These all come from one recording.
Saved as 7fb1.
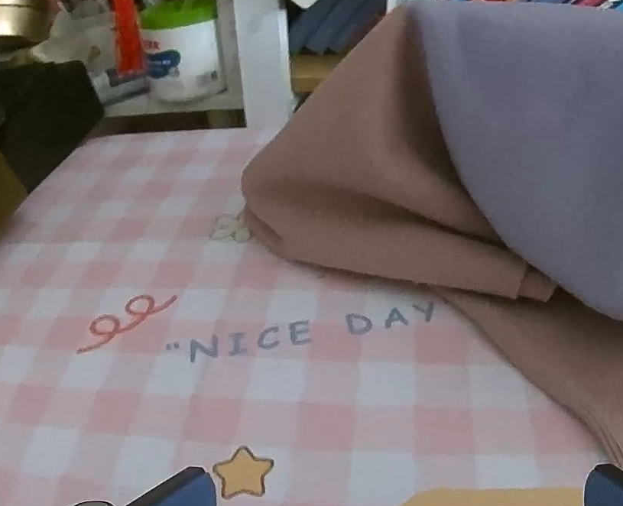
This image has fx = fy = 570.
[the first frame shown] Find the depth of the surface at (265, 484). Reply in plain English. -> The surface at (265, 484) sits 0.217 m from the camera.
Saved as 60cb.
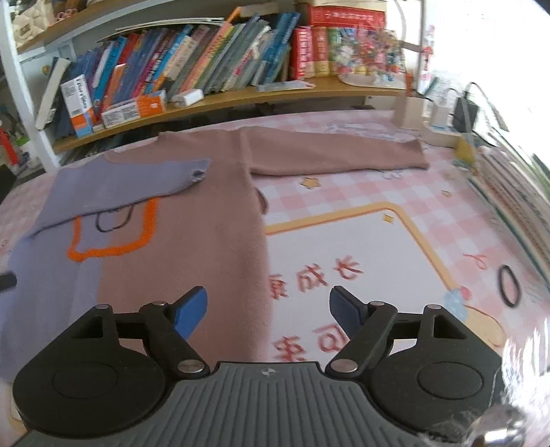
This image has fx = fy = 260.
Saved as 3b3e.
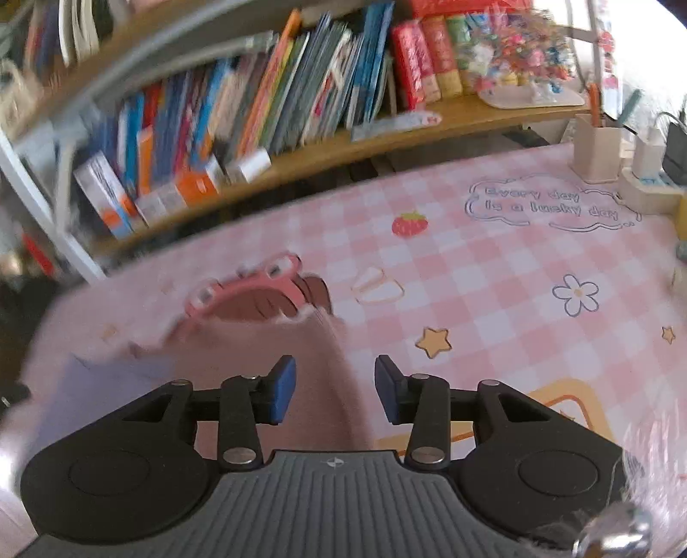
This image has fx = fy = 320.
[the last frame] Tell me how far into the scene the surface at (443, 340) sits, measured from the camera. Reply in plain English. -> The surface at (443, 340) sits 0.204 m from the camera.
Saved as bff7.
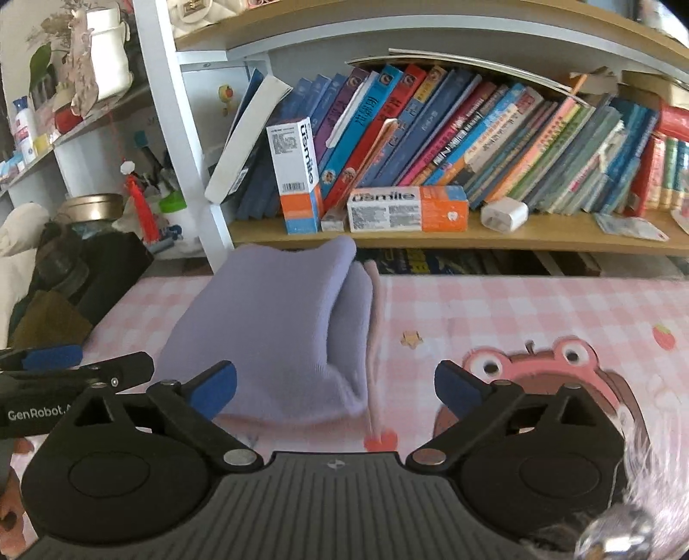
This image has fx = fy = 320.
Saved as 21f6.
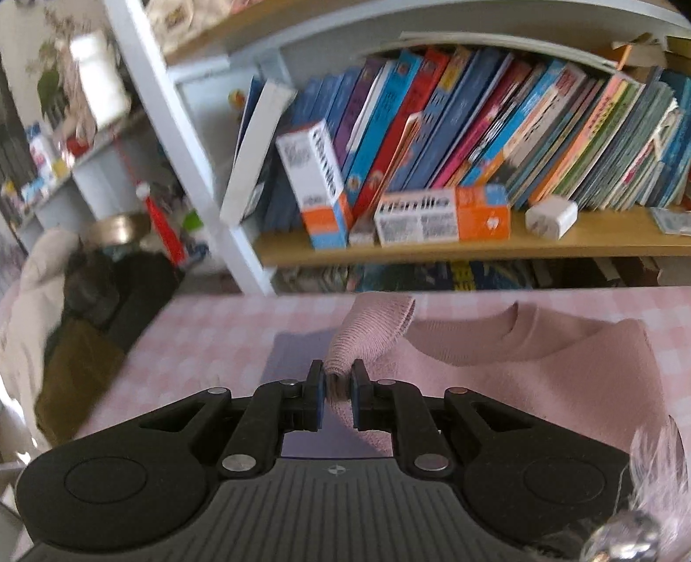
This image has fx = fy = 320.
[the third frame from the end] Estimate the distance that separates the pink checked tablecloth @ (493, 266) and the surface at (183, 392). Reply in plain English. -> The pink checked tablecloth @ (493, 266) and the surface at (183, 392) sit about 0.231 m from each other.
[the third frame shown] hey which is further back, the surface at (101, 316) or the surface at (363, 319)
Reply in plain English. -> Of the surface at (101, 316) and the surface at (363, 319), the one sitting further away is the surface at (101, 316).
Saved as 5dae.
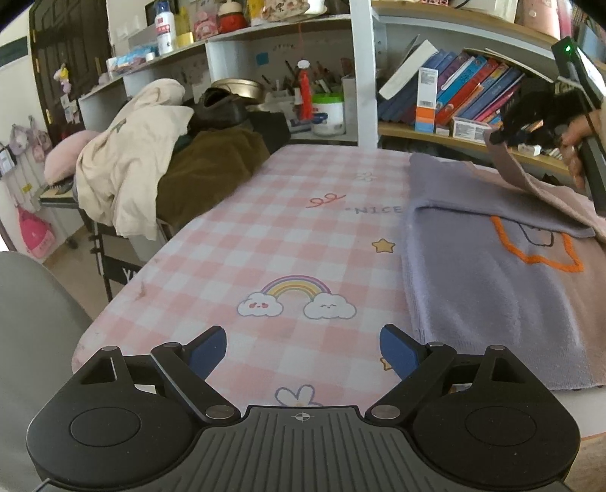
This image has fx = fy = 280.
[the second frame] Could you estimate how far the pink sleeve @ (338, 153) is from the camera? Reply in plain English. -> From the lens, the pink sleeve @ (338, 153) is about 0.374 m away.
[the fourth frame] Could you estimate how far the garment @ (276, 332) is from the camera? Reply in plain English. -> The scene depth at the garment @ (276, 332) is 0.236 m.
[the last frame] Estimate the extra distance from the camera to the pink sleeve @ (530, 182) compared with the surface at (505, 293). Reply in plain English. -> Relative to the camera, the pink sleeve @ (530, 182) is deeper than the surface at (505, 293) by 0.093 m.
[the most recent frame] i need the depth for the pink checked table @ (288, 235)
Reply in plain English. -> The distance from the camera to the pink checked table @ (288, 235) comes out to 0.328 m.
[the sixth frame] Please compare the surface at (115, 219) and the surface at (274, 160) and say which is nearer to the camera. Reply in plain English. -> Of the surface at (115, 219) and the surface at (274, 160), nearest the camera position is the surface at (115, 219).
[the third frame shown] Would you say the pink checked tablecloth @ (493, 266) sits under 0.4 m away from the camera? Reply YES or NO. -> YES
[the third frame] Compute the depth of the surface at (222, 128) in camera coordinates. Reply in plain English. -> The estimated depth of the surface at (222, 128) from the camera is 0.418 m.
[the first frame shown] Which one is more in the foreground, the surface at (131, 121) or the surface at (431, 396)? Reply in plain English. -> Of the surface at (131, 121) and the surface at (431, 396), the shallower in depth is the surface at (431, 396).
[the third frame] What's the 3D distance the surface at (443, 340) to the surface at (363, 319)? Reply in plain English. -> As the crow flies, the surface at (443, 340) to the surface at (363, 319) is 0.063 m.
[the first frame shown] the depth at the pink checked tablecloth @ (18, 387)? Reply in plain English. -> In camera coordinates, the pink checked tablecloth @ (18, 387) has a depth of 0.271 m.
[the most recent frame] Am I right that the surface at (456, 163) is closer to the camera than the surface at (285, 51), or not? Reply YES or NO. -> YES
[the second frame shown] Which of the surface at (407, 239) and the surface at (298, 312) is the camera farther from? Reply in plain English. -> Seen from the camera, of the surface at (407, 239) and the surface at (298, 312) the further one is the surface at (407, 239).
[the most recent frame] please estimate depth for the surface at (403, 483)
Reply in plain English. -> The camera is separated from the surface at (403, 483) by 0.037 m.
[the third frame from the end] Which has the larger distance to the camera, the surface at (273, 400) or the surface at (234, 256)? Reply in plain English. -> Between the surface at (273, 400) and the surface at (234, 256), the greater distance from the camera belongs to the surface at (234, 256).
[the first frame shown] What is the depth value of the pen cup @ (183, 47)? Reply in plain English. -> The pen cup @ (183, 47) lies at roughly 0.529 m from the camera.
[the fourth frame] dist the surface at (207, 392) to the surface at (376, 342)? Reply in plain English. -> Going straight from the surface at (207, 392) to the surface at (376, 342) covers 0.202 m.
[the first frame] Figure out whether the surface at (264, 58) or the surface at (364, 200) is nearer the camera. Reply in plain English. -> Between the surface at (364, 200) and the surface at (264, 58), the lens is nearest to the surface at (364, 200).
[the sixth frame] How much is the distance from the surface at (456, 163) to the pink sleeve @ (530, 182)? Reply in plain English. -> A string stretched from the surface at (456, 163) to the pink sleeve @ (530, 182) would measure 0.161 m.
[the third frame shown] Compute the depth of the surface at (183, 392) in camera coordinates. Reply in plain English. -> The distance between the lens and the surface at (183, 392) is 0.081 m.
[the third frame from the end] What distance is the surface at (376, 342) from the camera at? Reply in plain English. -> Measured from the camera, the surface at (376, 342) is 0.284 m away.
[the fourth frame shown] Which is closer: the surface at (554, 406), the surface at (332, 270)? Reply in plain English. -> Looking at the surface at (554, 406) and the surface at (332, 270), what sits nearer the lens is the surface at (554, 406).
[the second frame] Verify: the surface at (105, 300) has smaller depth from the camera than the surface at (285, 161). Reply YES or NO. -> YES
